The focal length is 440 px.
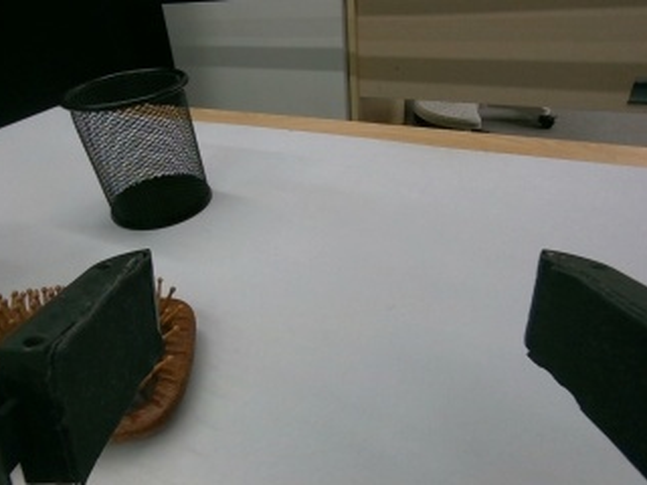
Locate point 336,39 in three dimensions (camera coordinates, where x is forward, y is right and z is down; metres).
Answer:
(1.433, 0.042, -0.664)

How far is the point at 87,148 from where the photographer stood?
0.995ft

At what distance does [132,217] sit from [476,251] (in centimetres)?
24.5

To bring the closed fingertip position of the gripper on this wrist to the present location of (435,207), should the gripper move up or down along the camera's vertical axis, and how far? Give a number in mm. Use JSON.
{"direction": "up", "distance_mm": 32}

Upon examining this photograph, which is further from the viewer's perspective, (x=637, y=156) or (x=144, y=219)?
(x=637, y=156)

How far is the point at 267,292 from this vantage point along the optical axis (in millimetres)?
261

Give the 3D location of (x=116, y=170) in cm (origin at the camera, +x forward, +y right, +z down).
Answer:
(30.2, -14.6, -5.1)

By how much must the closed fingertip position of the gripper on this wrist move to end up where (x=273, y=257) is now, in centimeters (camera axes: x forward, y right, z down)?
(17.6, -3.6, 0.4)

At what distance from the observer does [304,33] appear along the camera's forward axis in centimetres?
146.1

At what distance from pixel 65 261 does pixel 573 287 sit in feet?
1.028

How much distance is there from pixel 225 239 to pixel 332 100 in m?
1.340

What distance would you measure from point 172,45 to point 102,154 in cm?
163.4

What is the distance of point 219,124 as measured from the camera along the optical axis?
520mm

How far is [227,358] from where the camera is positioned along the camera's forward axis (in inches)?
8.65

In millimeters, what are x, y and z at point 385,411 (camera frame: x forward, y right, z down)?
(191, 26, 73)

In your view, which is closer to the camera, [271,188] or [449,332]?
[449,332]

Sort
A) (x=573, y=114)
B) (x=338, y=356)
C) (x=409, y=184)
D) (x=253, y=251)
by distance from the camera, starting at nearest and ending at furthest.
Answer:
1. (x=338, y=356)
2. (x=253, y=251)
3. (x=409, y=184)
4. (x=573, y=114)

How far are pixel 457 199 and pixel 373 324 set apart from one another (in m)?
0.147

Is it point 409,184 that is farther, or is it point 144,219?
point 409,184

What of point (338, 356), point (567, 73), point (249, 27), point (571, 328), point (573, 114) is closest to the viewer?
point (571, 328)

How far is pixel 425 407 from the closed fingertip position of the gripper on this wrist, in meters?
0.109

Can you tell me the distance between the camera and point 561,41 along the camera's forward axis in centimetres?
121.4

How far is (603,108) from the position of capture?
126.6 cm

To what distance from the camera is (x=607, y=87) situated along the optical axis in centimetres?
123.2

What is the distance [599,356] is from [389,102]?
1.826 meters

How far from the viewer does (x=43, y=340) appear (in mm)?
59

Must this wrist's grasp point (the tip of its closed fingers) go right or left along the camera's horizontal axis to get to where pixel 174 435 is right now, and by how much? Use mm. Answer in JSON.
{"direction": "left", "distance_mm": 67}
